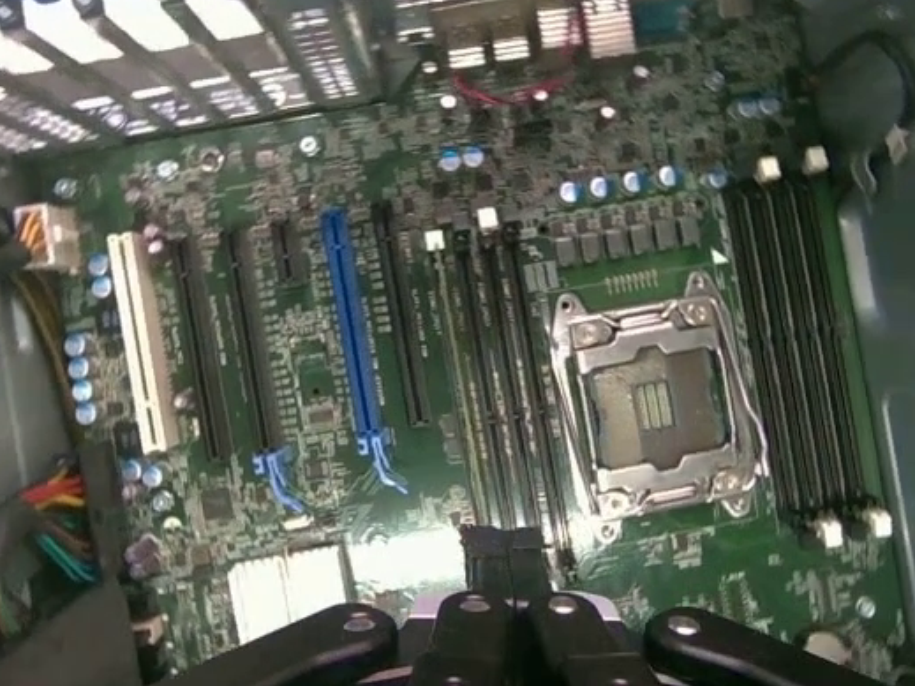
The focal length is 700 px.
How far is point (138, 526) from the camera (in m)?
0.282
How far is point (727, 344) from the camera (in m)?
0.287
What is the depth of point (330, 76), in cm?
25.1
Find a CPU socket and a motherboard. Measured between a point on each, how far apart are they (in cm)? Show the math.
CPU socket: pixel (665, 432), depth ≈ 28.7 cm
Motherboard: pixel (371, 328), depth ≈ 28.7 cm
Gap across the image ≈ 12.9 cm
Depth gap = 28.7 − 28.7 = 0.0 cm
Straight-line distance = √(gap across the image² + depth gap²) = √(12.9² + 0.0²) = 12.9 cm
